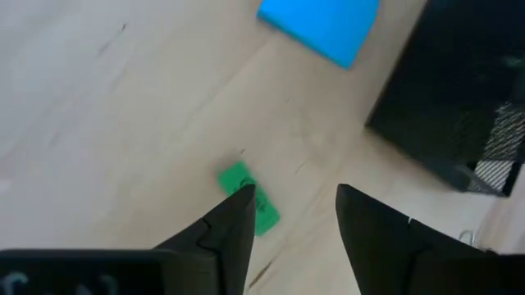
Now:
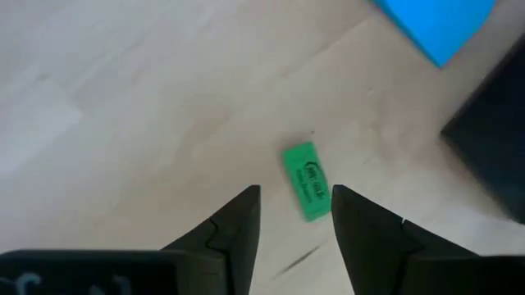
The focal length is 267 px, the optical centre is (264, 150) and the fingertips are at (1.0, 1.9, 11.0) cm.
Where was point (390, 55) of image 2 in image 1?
[299, 67]
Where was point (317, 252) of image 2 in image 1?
[273, 267]
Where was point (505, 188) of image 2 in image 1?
[436, 162]
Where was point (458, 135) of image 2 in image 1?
[382, 124]
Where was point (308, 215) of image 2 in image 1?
[257, 229]
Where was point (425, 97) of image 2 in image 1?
[341, 98]
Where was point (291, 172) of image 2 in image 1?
[229, 191]
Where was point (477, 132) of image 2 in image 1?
[397, 118]
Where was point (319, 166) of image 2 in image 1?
[255, 182]
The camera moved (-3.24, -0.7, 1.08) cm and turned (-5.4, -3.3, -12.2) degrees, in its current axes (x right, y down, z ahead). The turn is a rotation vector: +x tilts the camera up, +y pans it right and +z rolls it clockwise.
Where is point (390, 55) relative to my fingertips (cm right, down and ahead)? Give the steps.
Match in image 1: (299, 67)
Lens distortion: small
Corrected for the turn = (299, 67) rotated by (5.4, 3.3, 12.2) degrees = (336, 49)
Shift in x = 336 - 390 = -54 px
Pixels from centre = 336 - 264 = 72 px
Depth = (focal length * move right - pixels from centre * move ahead) / shift = (267 * (-3.24) - 72 * 1.08) / (-54) = (-865.08 - 77.76) / (-54) = -942.84 / (-54) = 17.5 cm
Right of the camera ~ 8.4 cm
Down from the camera ~ -6.3 cm
From the fingertips = (right, down, depth) - fingertips = (8.4, -6.3, 17.5) - (1.0, 1.9, 11.0) = (7.4, -8.2, 6.5) cm
Between the fingers? no
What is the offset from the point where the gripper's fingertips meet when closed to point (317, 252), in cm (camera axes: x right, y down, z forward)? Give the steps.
Match in image 1: (273, 267)
Lens distortion: small
Corrected for the turn = (273, 267) rotated by (5.4, 3.3, 12.2) degrees = (266, 239)
Shift in x = 266 - 317 = -51 px
Pixels from centre = 266 - 264 = 2 px
Depth = (focal length * move right - pixels from centre * move ahead) / shift = (267 * (-3.24) - 2 * 1.08) / (-51) = (-865.08 - 2.16) / (-51) = -867.24 / (-51) = 17.0 cm
Right of the camera = (x - centre x) * depth / focal length = (317 - 264) * 17.0 / 267 = 3.4 cm
Down from the camera = (y - centre y) * depth / focal length = (252 - 150) * 17.0 / 267 = 6.5 cm
From the fingertips = (right, down, depth) - fingertips = (3.4, 6.5, 17.0) - (1.0, 1.9, 11.0) = (2.4, 4.6, 6.0) cm
Between the fingers? no
